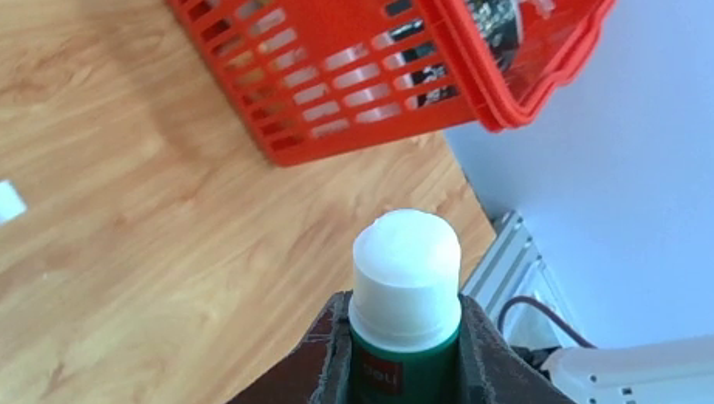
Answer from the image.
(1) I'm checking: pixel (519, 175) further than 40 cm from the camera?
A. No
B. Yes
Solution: B
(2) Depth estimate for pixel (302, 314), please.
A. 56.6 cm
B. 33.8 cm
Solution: A
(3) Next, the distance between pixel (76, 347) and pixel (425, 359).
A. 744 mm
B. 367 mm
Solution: B
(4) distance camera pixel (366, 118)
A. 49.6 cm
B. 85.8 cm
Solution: A
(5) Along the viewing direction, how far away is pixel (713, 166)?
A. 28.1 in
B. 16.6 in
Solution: A
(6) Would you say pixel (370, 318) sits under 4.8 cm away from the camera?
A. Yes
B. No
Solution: B
